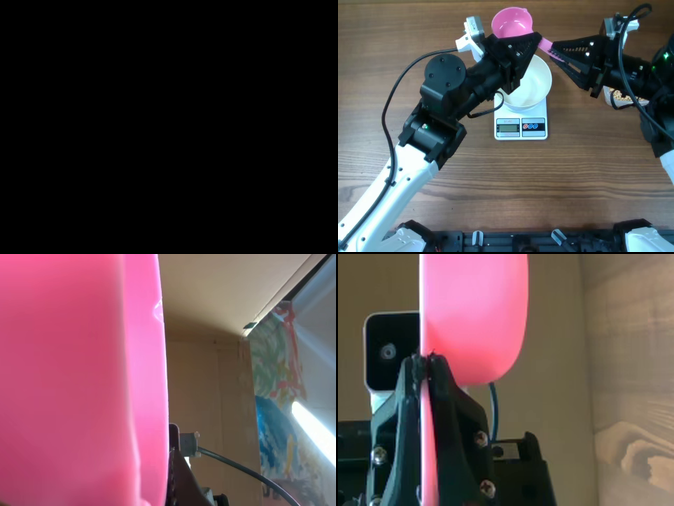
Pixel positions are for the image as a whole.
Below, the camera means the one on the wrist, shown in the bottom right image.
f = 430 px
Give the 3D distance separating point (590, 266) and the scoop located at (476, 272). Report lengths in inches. 34.3in
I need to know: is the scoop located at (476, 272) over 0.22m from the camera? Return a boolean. False
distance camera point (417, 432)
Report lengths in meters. 0.116m
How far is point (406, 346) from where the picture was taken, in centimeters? 21.1cm
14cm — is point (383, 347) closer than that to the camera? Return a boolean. False
